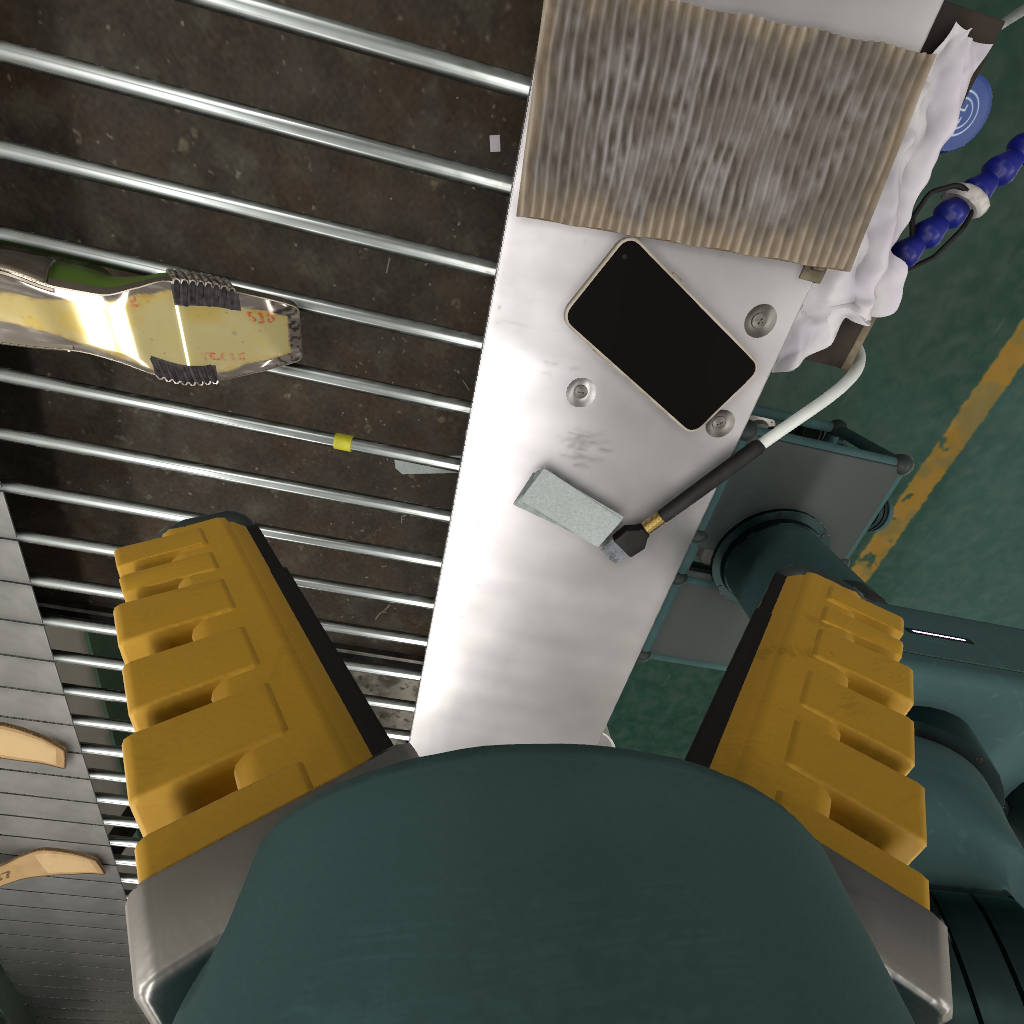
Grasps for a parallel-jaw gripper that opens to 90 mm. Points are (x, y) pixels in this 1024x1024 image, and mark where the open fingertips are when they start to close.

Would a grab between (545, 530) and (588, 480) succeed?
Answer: Yes

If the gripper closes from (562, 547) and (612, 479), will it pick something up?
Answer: Yes

